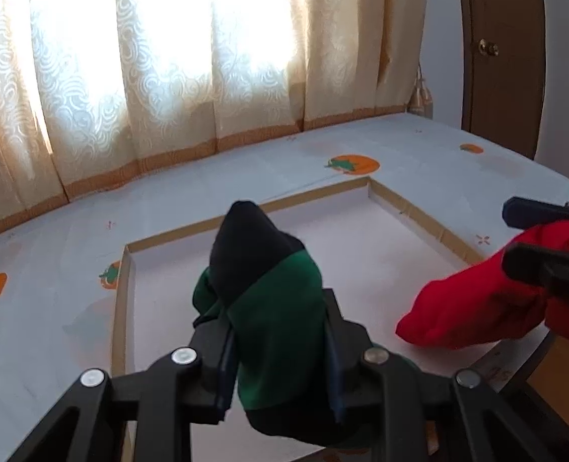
(1) If I'm looking through this camera, how far away is the shallow white tray seen at (411, 213) (millimeters)?
Solution: Depth: 294 millimetres.
(2) distance camera the table seen at (38, 278)
I need it in millimeters.
Solution: The table seen at (38, 278) sits about 289 millimetres away.
(3) How far off is the brown door seen at (501, 27) from whoever took this picture (millimeters)?
Solution: Looks like 707 millimetres.
(4) the spot at pixel (229, 445) or the spot at pixel (395, 78) nearer to camera
Solution: The nearer one is the spot at pixel (229, 445).
(5) distance from camera to the red cloth seen at (465, 309) (millimeters)?
Solution: Estimated at 144 millimetres.
(6) Who is nearer to the camera, the spot at pixel (331, 52) or the spot at pixel (359, 265)?
Solution: I'd say the spot at pixel (359, 265).
